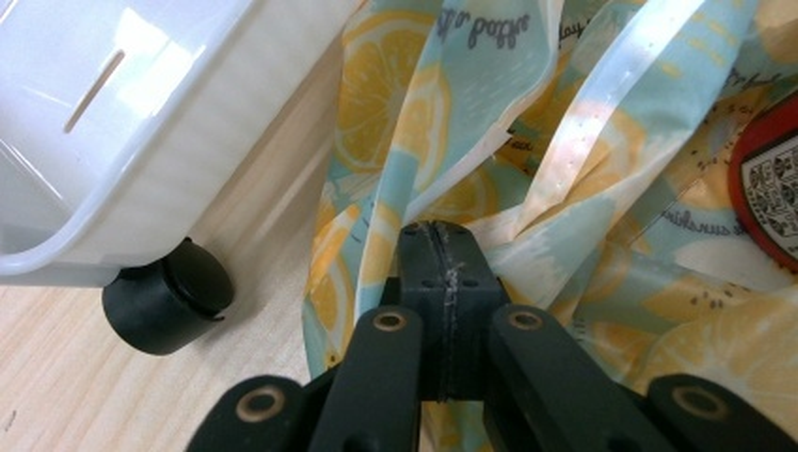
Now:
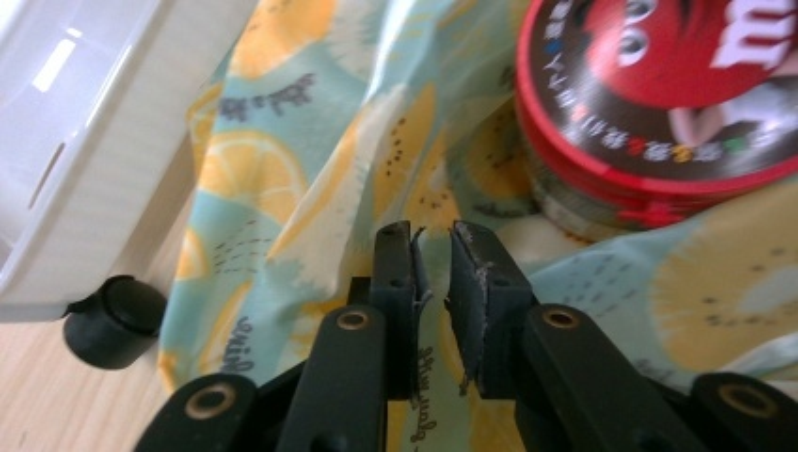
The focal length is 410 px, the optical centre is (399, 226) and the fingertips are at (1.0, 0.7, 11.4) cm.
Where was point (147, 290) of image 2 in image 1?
[210, 259]
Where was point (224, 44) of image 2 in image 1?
out of view
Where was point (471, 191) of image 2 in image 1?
[662, 191]
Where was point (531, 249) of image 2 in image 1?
[735, 276]
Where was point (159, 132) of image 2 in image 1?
[291, 57]
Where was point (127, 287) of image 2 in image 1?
[189, 252]
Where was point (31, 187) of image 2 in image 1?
[66, 103]
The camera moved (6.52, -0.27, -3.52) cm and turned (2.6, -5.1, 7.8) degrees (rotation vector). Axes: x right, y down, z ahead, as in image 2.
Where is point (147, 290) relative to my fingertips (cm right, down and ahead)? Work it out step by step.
In image 1: (210, 259)
Lens distortion: small
With the camera's turn undone = (210, 259) rotated by (-2.6, 5.1, -7.8) degrees = (259, 298)
Disparity in x = 259 - 147 = 112 px
Pixels from centre = 259 - 399 = -140 px
Depth = (focal length × move right - pixels from centre × move ahead) / disparity = (410 × 6.52 - (-140) × (-3.52)) / 112 = (2673.2 - 492.8) / 112 = 2180.4 / 112 = 19.5 cm
Right of the camera = (x - centre x) × depth / focal length = (147 - 399) × 19.5 / 410 = -12.0 cm
Down from the camera = (y - centre y) × depth / focal length = (290 - 226) × 19.5 / 410 = 3.0 cm
From the fingertips = (right, down, depth) - fingertips = (-12.0, 3.0, 19.5) - (1.0, 0.7, 11.4) = (-13.0, 2.3, 8.1) cm
Between the fingers? no
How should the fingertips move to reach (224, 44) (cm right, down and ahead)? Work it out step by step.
In image 1: out of view, so can't triangulate
Estimated depth ≈ 16.0 cm
Right of the camera = (x - centre x) × depth / focal length = (224 - 399) × 16.0 / 410 = -6.8 cm
Down from the camera = (y - centre y) × depth / focal length = (44 - 226) × 16.0 / 410 = -7.1 cm
From the fingertips = (right, down, depth) - fingertips = (-6.8, -7.1, 16.0) - (1.0, 0.7, 11.4) = (-7.8, -7.8, 4.6) cm
Between the fingers? no
